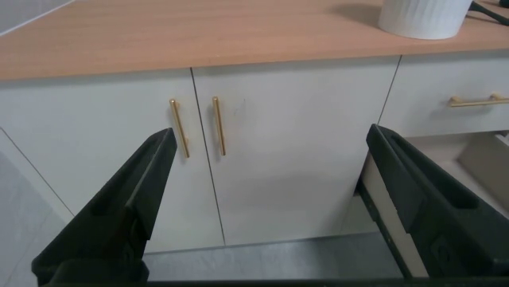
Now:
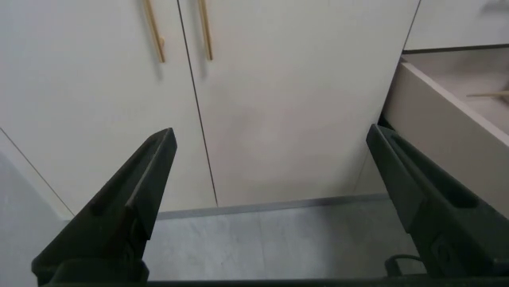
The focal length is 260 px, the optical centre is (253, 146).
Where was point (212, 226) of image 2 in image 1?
[220, 257]
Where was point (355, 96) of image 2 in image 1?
[337, 166]
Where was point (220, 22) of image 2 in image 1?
[231, 127]
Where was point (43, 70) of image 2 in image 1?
[95, 161]
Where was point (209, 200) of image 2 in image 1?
[218, 239]
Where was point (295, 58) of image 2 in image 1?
[289, 145]
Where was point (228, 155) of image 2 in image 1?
[235, 209]
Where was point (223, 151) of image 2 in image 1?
[230, 206]
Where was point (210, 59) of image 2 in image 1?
[223, 151]
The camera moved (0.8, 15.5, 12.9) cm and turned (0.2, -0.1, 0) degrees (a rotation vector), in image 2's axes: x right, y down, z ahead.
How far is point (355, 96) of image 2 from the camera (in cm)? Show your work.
Same point in image 1: (337, 166)
Lens distortion: small
Without the rotation = (337, 166) rotated by (-0.2, 0.1, 0) degrees = (338, 167)
Parallax in y = 167 − 96 = 71 px
Pixels from centre = 167 − 146 = 21 px
Depth = (focal length × move down − pixels from centre × move ahead) / parallax = (260 × 15.5 − 21 × 12.9) / 71 = (4030 − 270.9) / 71 = 3759.1 / 71 = 52.9 cm
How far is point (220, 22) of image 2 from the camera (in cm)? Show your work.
Same point in image 1: (231, 127)
Lens distortion: small
Without the rotation = (231, 127) rotated by (-0.2, 0.1, 0) degrees = (231, 128)
Parallax in y = 128 − 22 = 106 px
Pixels from centre = 128 − 146 = -18 px
Depth = (focal length × move down − pixels from centre × move ahead) / parallax = (260 × 15.5 − (-18) × 12.9) / 106 = (4030 − (-232.2)) / 106 = 4262.2 / 106 = 40.2 cm
